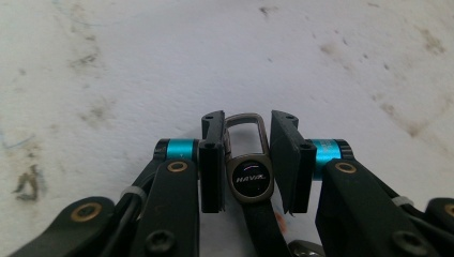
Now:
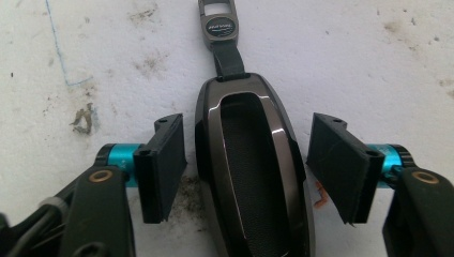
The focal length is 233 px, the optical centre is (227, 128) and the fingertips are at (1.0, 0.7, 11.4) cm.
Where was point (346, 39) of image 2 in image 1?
[288, 64]
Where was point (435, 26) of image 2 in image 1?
[363, 44]
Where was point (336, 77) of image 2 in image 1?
[283, 104]
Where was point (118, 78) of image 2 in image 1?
[63, 133]
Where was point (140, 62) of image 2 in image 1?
[86, 112]
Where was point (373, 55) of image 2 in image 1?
[313, 77]
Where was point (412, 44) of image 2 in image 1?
[346, 63]
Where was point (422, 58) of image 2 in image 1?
[355, 76]
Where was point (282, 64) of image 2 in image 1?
[230, 97]
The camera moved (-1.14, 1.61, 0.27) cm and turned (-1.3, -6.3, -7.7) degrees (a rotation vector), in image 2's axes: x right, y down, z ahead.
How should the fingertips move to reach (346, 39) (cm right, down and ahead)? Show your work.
Match in image 1: (288, 64)
Lens distortion: small
With the camera's turn undone = (288, 64) rotated by (1.3, 6.3, 7.7) degrees = (326, 67)
Disparity in y = 67 - 39 = 28 px
Pixels from centre = 67 - 128 = -61 px
Depth = (focal length * move down - pixels from centre * move ahead) / disparity = (233 * 1.61 - (-61) * 0.27) / 28 = (375.13 - (-16.47)) / 28 = 391.6 / 28 = 14.0 cm
Right of the camera = (x - centre x) * depth / focal length = (346 - 227) * 14.0 / 233 = 7.2 cm
Down from the camera = (y - centre y) * depth / focal length = (39 - 128) * 14.0 / 233 = -5.3 cm
Offset = (right, down, depth) - fingertips = (7.2, -5.3, 14.0) - (1.0, 0.7, 11.4) = (6.2, -6.0, 2.6) cm
Between the fingers? no
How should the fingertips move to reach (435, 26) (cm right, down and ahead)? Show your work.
Match in image 1: (363, 44)
Lens distortion: small
With the camera's turn undone = (363, 44) rotated by (1.3, 6.3, 7.7) degrees = (413, 54)
Disparity in y = 54 - 26 = 28 px
Pixels from centre = 54 - 128 = -74 px
Depth = (focal length * move down - pixels from centre * move ahead) / disparity = (233 * 1.61 - (-74) * 0.27) / 28 = (375.13 - (-19.98)) / 28 = 395.11 / 28 = 14.1 cm
Right of the camera = (x - centre x) * depth / focal length = (435 - 227) * 14.1 / 233 = 12.6 cm
Down from the camera = (y - centre y) * depth / focal length = (26 - 128) * 14.1 / 233 = -6.2 cm
Offset = (right, down, depth) - fingertips = (12.6, -6.2, 14.1) - (1.0, 0.7, 11.4) = (11.6, -6.9, 2.7) cm
Between the fingers? no
